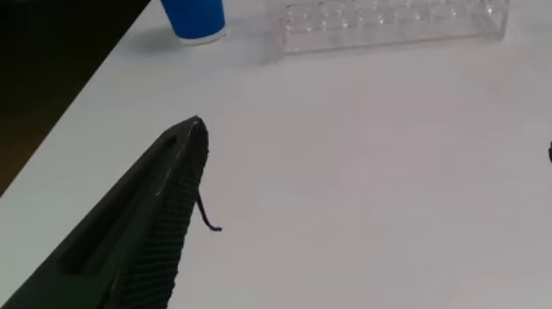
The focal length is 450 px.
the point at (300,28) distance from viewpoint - 46.5 centimetres
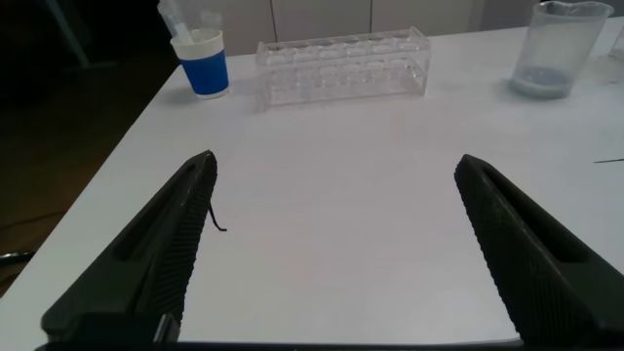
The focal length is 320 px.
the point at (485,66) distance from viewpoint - 51.3 centimetres
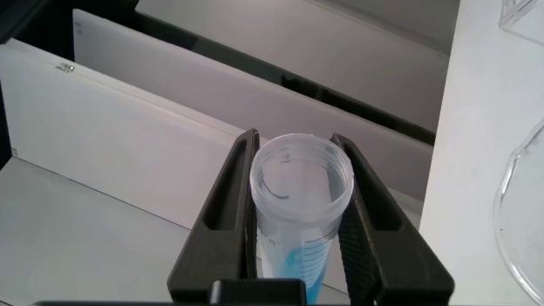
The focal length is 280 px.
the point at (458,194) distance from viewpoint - 28.1 centimetres
